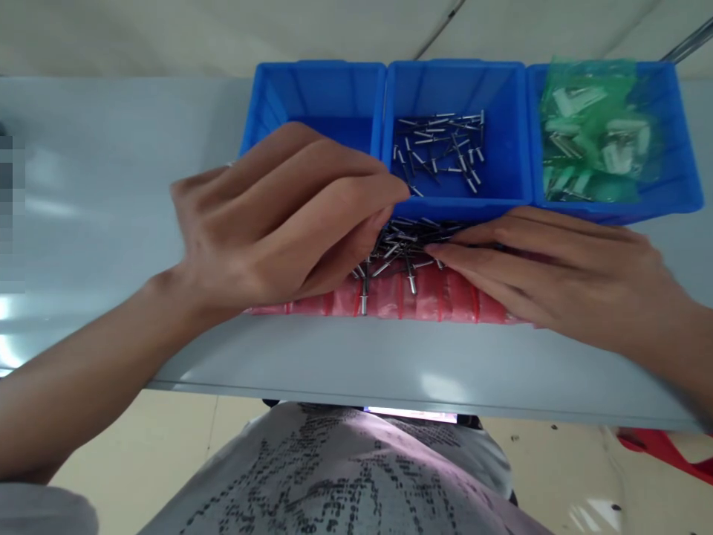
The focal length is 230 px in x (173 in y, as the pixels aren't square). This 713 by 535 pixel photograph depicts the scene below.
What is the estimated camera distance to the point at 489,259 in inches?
4.66

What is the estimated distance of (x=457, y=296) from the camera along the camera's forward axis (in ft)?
0.56

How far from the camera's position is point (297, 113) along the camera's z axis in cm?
21.8

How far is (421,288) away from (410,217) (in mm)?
74

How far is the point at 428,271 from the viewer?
179mm

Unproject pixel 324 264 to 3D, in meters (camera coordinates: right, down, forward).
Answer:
(-0.015, -0.002, 0.115)

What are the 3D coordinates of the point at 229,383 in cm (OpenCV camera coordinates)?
(-10.7, 13.1, 20.4)

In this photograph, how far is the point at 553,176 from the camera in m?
0.16

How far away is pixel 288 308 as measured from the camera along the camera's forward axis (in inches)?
6.95

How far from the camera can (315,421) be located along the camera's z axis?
291 millimetres

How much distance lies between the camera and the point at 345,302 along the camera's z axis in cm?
17.1

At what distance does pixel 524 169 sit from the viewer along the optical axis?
14.9 cm

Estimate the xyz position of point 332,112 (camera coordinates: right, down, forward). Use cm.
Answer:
(-2.2, -18.8, 21.3)
